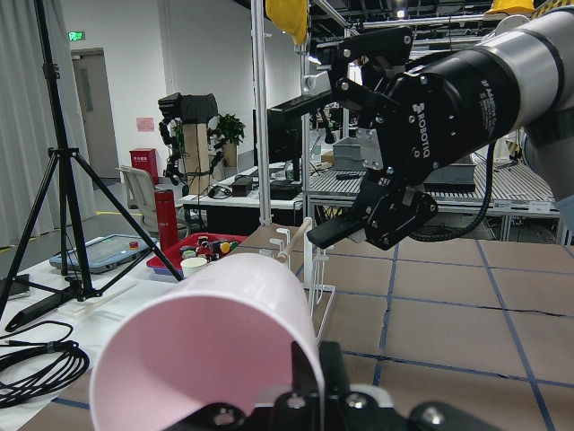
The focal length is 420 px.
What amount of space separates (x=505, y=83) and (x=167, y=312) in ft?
0.897

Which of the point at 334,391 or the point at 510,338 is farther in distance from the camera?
the point at 510,338

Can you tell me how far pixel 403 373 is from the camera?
693 millimetres

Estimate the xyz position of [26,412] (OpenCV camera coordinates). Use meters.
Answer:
(-0.462, 0.343, 0.726)

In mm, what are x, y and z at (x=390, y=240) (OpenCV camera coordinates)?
(76, 17, 311)

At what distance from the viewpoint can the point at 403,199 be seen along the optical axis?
0.303 m

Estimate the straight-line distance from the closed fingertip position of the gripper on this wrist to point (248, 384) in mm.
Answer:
58

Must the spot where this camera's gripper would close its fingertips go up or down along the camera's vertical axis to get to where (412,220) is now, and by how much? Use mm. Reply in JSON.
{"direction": "up", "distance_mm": 55}

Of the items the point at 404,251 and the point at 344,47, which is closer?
the point at 344,47

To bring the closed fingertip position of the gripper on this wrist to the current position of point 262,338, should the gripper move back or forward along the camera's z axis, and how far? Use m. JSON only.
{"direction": "forward", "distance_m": 0.048}

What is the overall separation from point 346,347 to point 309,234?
0.521m

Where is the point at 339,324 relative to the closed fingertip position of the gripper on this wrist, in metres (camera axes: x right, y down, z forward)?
(0.089, 0.160, 0.683)

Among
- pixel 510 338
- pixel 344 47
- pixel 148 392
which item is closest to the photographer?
pixel 148 392

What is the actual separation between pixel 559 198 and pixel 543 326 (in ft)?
1.880

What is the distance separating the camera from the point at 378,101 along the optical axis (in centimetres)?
27.1

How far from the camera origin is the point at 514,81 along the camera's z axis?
297 mm

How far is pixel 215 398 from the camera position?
0.192 m

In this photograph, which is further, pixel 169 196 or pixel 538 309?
pixel 169 196

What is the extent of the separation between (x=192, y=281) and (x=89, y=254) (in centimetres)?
138.8

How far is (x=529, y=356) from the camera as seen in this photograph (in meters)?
0.726

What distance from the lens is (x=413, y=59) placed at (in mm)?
293

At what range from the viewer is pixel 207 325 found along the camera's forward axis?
0.662 ft

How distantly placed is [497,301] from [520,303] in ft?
0.161

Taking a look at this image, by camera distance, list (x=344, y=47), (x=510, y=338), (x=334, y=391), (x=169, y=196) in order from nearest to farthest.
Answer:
(x=334, y=391) < (x=344, y=47) < (x=510, y=338) < (x=169, y=196)

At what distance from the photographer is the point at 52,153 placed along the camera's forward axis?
0.961 meters

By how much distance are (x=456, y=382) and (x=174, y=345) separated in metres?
0.618

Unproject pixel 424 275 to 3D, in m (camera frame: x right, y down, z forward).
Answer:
(0.347, 0.148, 1.068)
